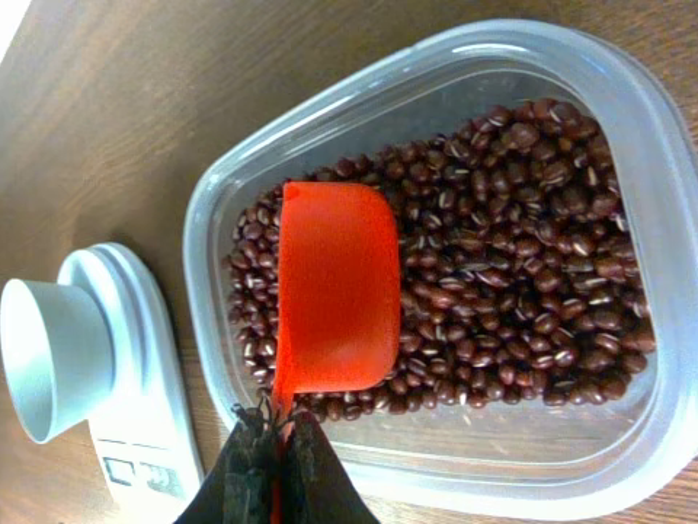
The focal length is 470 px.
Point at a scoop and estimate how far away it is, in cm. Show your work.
Location: (338, 240)
Edge pixels: (334, 391), (343, 183)
Size in the image = √((343 − 334)² + (391 − 183)²) = 208 px
Real size ≈ 5.7 cm
Distance from the camera = focal length × real size ÷ size in the image = 470 × 5.7 ÷ 208 = 12.9 cm
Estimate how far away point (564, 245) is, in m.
0.134
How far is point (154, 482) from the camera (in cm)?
36.2
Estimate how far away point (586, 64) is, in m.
0.091
